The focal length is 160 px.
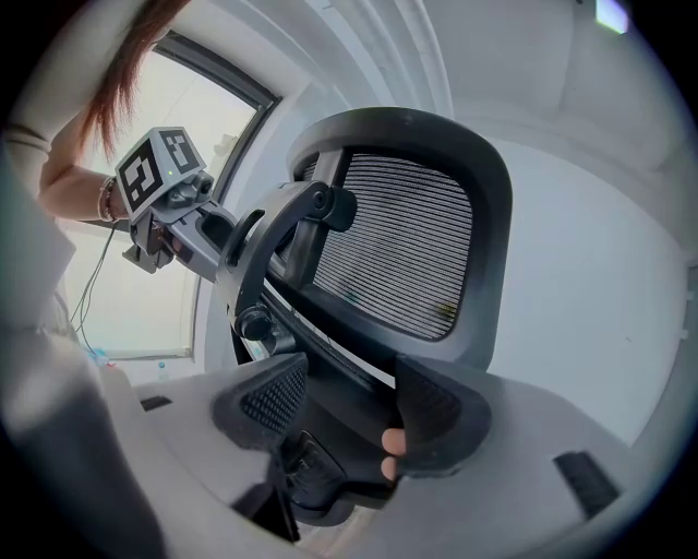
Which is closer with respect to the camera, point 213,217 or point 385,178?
point 385,178

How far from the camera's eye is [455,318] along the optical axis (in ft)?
0.307

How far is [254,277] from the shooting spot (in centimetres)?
9.6

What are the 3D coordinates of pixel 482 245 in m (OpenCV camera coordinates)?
(0.085, -0.020, 0.088)

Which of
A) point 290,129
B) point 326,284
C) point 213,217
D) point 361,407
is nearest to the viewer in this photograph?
point 361,407

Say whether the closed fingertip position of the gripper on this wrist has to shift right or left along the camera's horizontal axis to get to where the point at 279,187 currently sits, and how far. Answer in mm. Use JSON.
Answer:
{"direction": "left", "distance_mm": 48}

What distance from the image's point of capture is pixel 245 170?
0.560 m

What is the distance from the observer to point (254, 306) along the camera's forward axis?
0.098 metres

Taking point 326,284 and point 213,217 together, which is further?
point 213,217

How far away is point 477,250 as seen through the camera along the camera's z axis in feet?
0.295

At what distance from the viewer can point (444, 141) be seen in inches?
3.32

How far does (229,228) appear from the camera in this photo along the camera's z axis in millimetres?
199

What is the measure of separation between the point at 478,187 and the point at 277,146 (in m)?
0.741

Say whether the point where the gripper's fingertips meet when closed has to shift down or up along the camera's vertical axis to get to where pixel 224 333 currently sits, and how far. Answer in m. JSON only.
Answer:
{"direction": "down", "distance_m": 0.209}

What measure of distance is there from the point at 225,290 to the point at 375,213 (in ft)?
0.407

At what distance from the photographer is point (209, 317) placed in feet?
1.888

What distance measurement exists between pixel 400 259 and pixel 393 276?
1.3cm

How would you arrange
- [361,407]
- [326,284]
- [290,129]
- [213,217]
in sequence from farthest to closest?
[290,129]
[213,217]
[326,284]
[361,407]

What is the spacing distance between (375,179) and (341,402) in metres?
0.158

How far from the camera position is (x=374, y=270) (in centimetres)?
11.5

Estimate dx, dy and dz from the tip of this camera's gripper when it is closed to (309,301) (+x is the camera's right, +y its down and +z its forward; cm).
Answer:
(-2.1, -3.5, 0.5)

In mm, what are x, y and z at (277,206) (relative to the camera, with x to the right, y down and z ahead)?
(-48, -46, 100)

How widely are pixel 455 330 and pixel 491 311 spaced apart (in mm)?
31

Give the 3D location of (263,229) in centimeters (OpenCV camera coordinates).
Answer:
(-5.6, -3.0, 9.7)

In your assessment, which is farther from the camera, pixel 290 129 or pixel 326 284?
pixel 290 129

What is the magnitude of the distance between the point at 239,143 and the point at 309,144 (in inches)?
34.37

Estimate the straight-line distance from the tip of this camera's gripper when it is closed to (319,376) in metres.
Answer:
0.020
